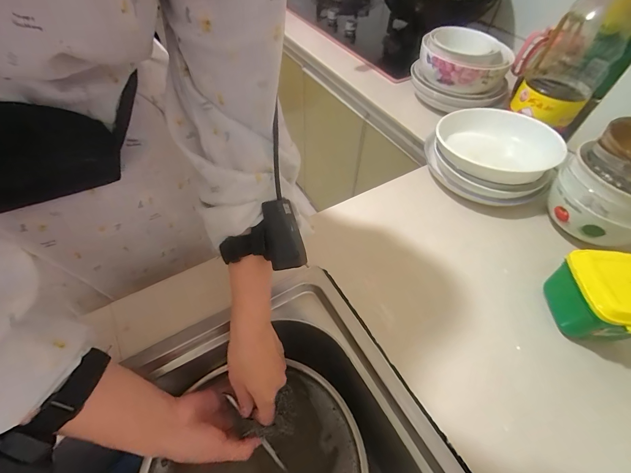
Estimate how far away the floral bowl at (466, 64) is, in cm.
66.3
